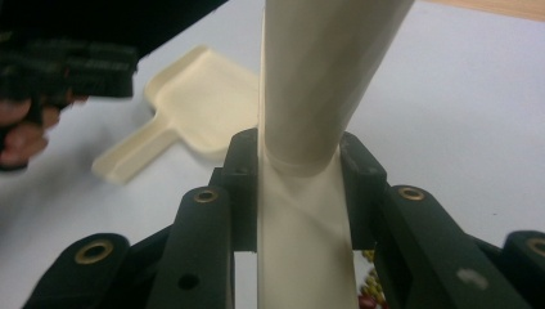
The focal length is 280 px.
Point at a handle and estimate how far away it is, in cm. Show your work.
Location: (125, 159)
Endpoints: (102, 177), (169, 127)
Size in pixels = sqrt((169 - 102)^2 + (177 - 127)^2) = 84 px
True size: about 7.9 cm
Depth = focal length * true size / size in pixels = 280 * 7.9 / 84 = 26.3 cm
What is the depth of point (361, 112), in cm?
23.4
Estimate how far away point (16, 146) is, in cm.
23.9
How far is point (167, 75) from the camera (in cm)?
33.9
